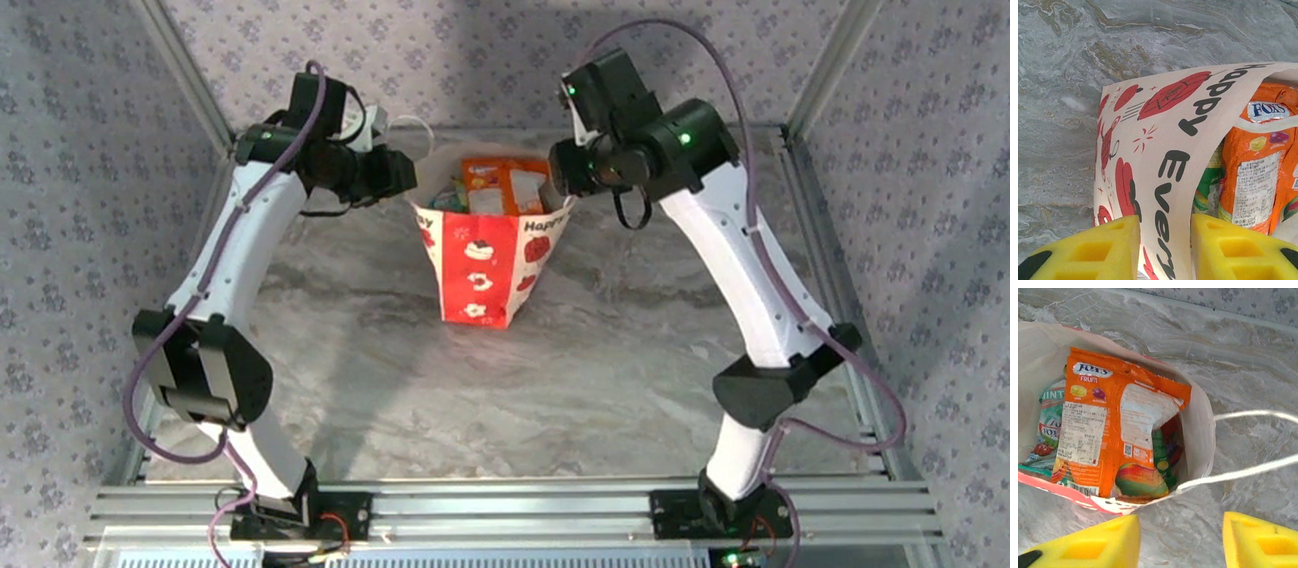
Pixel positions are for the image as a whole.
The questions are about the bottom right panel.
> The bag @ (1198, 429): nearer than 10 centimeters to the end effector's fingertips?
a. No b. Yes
a
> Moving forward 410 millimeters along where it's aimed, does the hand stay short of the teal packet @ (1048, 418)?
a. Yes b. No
b
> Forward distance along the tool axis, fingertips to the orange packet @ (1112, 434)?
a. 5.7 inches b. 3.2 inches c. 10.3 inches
a
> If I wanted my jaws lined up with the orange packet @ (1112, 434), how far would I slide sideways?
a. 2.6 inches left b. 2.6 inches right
a
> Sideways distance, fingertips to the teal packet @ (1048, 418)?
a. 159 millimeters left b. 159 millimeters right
a
